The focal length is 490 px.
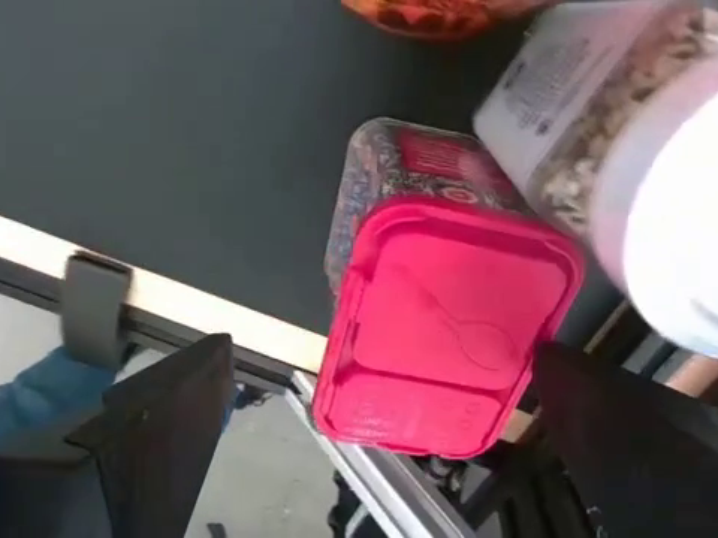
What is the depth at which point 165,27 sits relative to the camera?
153 mm

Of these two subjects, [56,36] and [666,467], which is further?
[56,36]

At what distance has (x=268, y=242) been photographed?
18.7 cm

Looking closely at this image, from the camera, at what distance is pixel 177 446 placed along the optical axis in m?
0.076

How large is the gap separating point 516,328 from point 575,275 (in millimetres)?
16

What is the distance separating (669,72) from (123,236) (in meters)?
0.184

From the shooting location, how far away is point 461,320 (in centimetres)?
10.2

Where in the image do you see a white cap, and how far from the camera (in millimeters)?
[654, 195], 63 millimeters

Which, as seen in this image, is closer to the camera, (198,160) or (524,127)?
(524,127)

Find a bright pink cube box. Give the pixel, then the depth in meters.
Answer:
[439, 329], 0.103 meters

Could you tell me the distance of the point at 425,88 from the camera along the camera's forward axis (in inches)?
6.13

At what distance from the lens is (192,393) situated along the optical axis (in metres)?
0.081

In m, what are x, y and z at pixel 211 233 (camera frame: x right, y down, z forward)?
(-0.058, -0.014, 0.187)

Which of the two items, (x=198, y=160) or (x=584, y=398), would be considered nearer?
(x=584, y=398)

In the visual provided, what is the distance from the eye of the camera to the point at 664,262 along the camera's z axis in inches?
2.57

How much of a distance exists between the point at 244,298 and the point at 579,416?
0.142 metres

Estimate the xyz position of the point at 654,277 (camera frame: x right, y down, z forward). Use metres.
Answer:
(0.040, 0.001, 0.066)

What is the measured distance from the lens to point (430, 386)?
0.358 feet

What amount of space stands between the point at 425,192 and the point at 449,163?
2.8 centimetres
